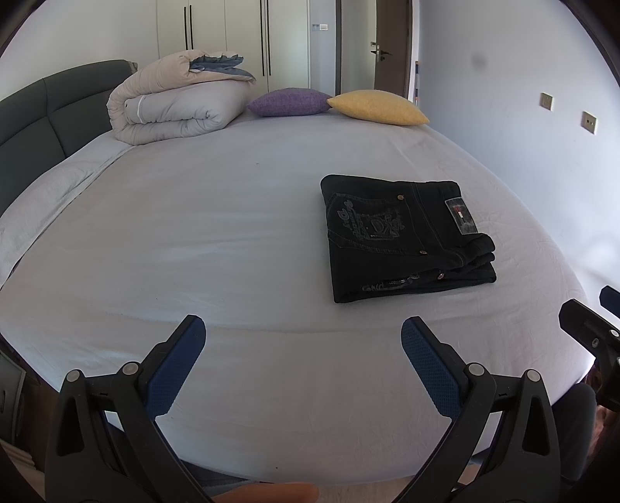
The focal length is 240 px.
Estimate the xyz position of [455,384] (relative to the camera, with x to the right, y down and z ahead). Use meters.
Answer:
(0.049, 0.043, 0.058)

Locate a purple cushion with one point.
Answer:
(287, 103)

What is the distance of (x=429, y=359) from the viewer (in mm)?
78

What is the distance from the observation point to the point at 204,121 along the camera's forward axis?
0.761m

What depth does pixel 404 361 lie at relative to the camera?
184 millimetres

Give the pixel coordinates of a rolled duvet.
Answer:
(178,105)

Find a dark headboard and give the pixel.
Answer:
(35,128)

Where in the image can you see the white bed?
(194, 240)

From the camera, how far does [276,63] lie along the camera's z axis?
7.257 feet

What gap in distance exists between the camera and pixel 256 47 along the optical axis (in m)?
2.029

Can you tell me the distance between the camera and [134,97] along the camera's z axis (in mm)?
688

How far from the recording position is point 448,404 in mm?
60

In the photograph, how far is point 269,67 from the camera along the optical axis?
2.230 meters

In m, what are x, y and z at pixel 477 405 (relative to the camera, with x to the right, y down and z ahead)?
(0.051, 0.046, 0.046)

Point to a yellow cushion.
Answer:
[376,106]
